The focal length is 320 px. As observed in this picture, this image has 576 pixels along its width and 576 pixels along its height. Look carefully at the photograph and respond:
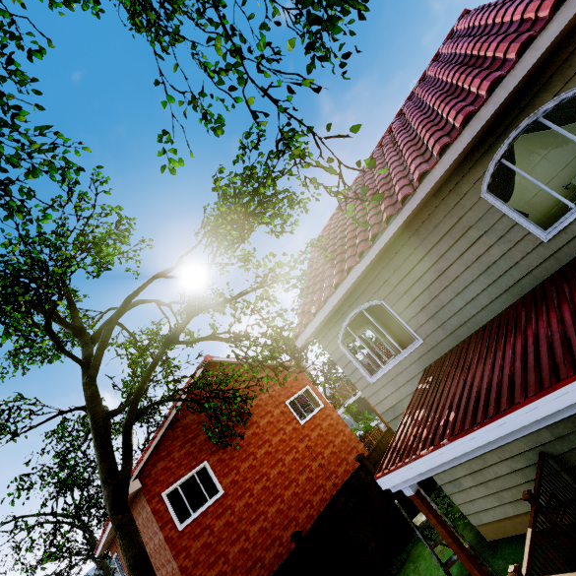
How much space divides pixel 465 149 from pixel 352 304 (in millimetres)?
4253

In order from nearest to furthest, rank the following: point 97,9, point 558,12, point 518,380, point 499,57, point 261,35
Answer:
point 518,380
point 558,12
point 499,57
point 261,35
point 97,9

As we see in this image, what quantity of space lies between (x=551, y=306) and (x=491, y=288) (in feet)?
5.08

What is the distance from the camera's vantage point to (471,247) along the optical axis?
6198 mm

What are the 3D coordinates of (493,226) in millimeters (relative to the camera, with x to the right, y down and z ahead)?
(3800, -1140, 5872)

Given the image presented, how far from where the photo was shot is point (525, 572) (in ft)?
14.3

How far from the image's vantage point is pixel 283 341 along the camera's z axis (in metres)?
10.5

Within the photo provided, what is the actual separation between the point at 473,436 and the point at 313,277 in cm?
709

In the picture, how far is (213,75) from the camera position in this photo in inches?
245

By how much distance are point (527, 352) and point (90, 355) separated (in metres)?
12.8

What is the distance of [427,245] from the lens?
6.71m

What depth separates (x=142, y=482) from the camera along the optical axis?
1193 cm

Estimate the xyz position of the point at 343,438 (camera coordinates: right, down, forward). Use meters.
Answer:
(2.92, 7.98, 17.09)

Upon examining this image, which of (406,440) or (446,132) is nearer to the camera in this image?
(406,440)

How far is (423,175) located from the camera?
20.0 feet

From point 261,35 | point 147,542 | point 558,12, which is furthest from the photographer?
point 147,542

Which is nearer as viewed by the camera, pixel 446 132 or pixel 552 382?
pixel 552 382

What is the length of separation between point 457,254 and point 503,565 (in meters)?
6.30

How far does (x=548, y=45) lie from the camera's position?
4.51 meters

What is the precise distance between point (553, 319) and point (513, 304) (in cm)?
178

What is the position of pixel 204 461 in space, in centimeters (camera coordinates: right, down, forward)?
(-351, 723, 1336)

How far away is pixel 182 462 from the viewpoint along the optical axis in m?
13.0

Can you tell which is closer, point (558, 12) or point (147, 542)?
point (558, 12)
